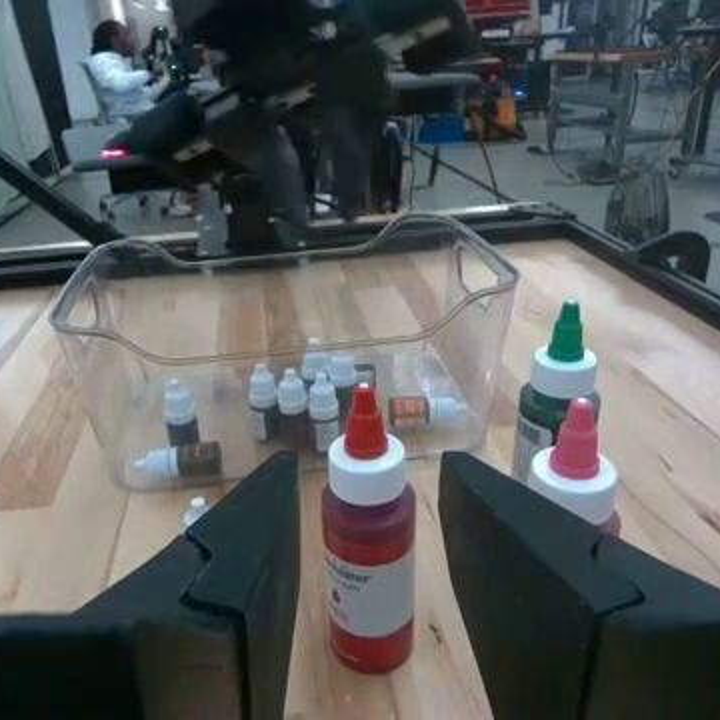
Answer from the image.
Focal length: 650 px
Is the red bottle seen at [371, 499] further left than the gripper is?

no

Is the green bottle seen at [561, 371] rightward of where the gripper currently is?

yes

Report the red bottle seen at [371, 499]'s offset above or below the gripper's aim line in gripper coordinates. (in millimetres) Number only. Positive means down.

65

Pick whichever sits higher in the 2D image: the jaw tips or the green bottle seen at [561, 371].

the green bottle seen at [561, 371]

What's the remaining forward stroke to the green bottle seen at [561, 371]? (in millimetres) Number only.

161

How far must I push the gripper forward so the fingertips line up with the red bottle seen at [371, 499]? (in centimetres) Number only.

9.4

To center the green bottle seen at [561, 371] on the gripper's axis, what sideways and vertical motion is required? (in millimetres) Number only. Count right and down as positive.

(97, 44)

